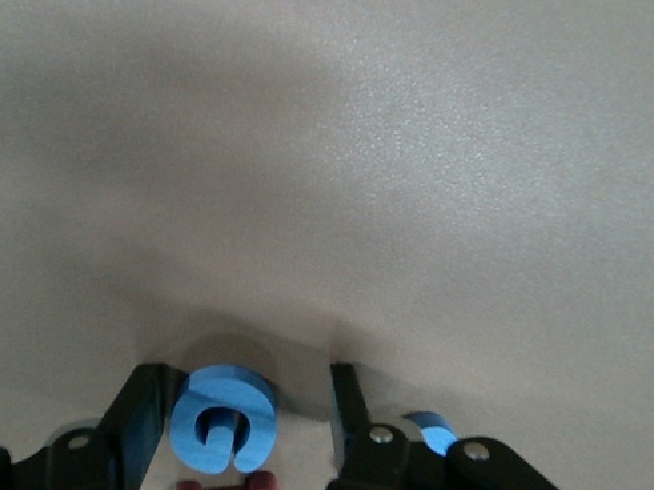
Query: Gust hitting the blue round letter on its outward-facing side: would it move left or right in the photo?
a: left
b: right
Result: b
Query: If the frame stays fixed, which way must the picture move to put the blue round letter in the centre, left or right?
a: left
b: right
Result: b
